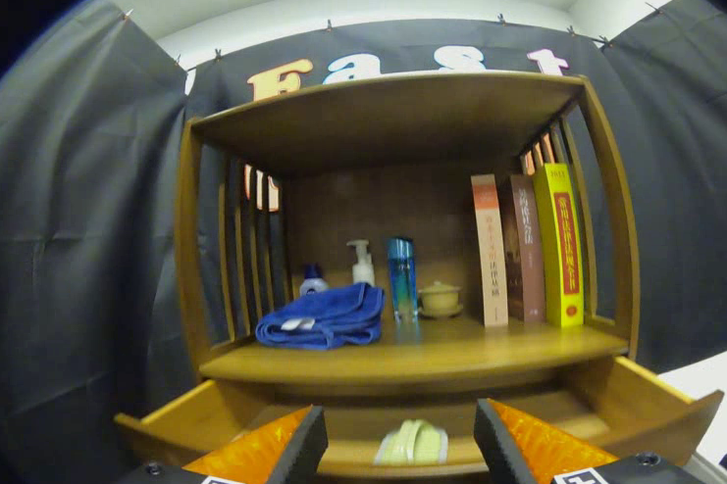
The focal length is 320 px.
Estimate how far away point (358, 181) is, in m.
0.71
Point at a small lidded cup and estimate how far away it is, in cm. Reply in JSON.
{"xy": [439, 299], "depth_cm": 62.4}
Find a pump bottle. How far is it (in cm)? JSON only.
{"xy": [361, 263], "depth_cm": 68.8}
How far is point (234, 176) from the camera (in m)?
0.52
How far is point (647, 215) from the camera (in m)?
0.95
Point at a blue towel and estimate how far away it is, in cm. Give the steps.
Location: (324, 316)
Edge pixels: (257, 328), (380, 311)
Apparent size = √((380 - 257)² + (328 - 311)²) = 124 px
Actual size ≈ 19.6 cm
Depth = focal length · actual size / apparent size = 320 · 19.6 / 124 = 50.6 cm
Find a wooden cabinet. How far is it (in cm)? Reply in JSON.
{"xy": [404, 113], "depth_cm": 43.5}
